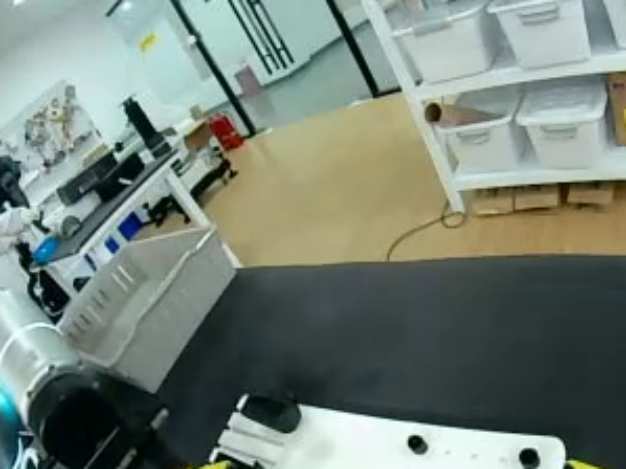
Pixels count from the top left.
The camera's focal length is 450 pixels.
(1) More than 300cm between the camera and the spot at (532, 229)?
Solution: no
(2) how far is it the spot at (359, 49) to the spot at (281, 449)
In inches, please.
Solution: 144.2
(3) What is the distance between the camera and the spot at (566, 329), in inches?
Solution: 11.3
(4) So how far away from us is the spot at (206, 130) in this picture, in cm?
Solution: 442.9
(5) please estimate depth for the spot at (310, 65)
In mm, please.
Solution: 3879
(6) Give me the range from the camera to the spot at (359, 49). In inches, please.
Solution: 139.0
